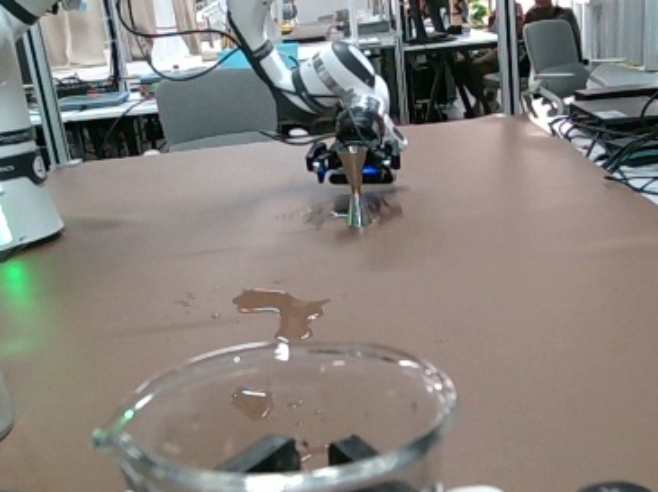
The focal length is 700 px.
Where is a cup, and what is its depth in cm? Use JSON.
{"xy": [278, 462], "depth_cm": 13.9}
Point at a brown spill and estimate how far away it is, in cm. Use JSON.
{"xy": [298, 312], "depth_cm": 79.5}
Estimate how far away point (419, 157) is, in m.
1.470
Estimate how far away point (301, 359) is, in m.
0.193
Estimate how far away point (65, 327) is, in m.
0.814
